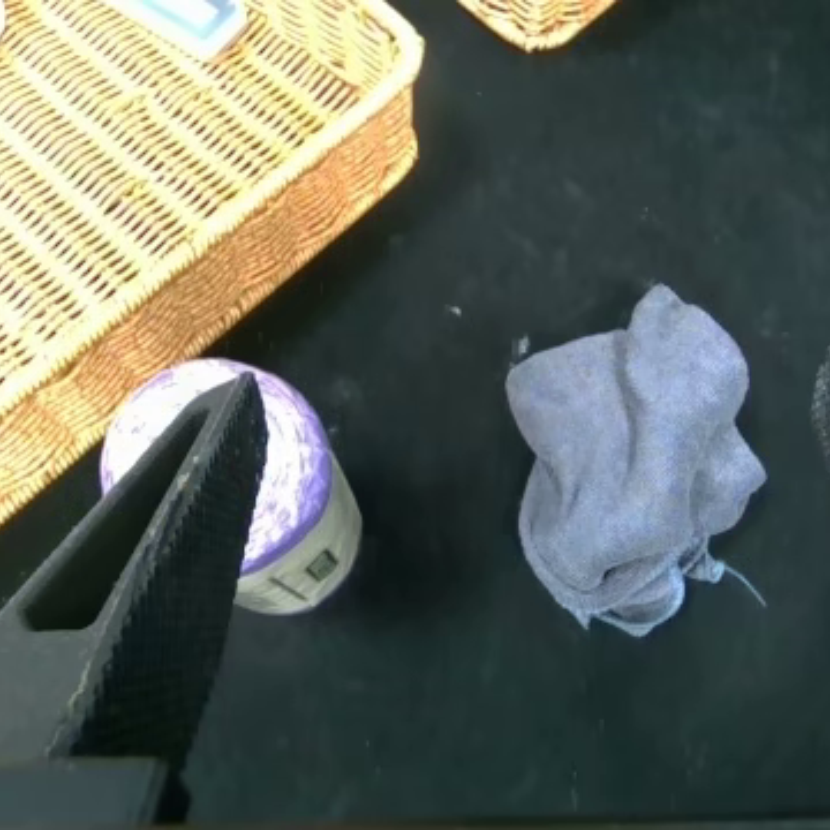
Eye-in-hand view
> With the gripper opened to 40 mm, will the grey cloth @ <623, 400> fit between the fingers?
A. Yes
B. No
B.
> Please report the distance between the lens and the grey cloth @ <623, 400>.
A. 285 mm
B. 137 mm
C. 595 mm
A.
